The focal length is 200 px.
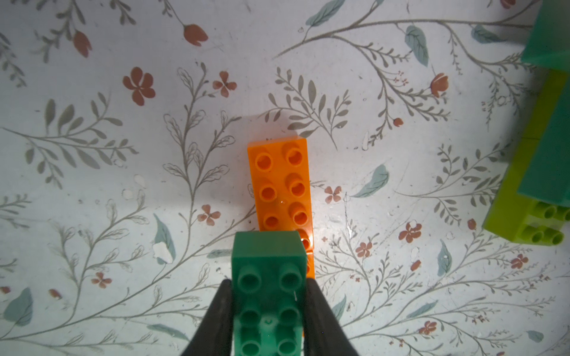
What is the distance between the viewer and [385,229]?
5.47 inches

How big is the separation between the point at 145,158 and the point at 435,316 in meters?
0.244

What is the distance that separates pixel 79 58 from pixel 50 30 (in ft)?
0.053

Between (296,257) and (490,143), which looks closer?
(296,257)

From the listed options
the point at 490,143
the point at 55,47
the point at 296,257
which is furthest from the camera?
the point at 490,143

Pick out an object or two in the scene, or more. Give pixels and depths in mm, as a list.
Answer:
- dark green brick (266, 262): 79 mm

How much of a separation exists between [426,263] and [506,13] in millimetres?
149

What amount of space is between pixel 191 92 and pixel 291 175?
0.069m

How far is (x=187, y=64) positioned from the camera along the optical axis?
0.106 meters

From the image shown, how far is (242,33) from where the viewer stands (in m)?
0.104

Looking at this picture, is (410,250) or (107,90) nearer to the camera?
(107,90)

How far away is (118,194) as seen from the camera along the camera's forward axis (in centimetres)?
12.2

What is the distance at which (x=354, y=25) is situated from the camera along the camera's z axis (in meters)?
0.105

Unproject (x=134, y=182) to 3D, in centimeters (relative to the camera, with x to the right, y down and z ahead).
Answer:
(-8.2, 0.4, 12.1)

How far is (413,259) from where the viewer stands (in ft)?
0.482

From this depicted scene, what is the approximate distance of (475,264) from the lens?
15.1 centimetres

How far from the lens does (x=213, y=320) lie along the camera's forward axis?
0.068 meters

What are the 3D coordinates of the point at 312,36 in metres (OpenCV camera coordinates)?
(0.022, -0.069, 0.106)
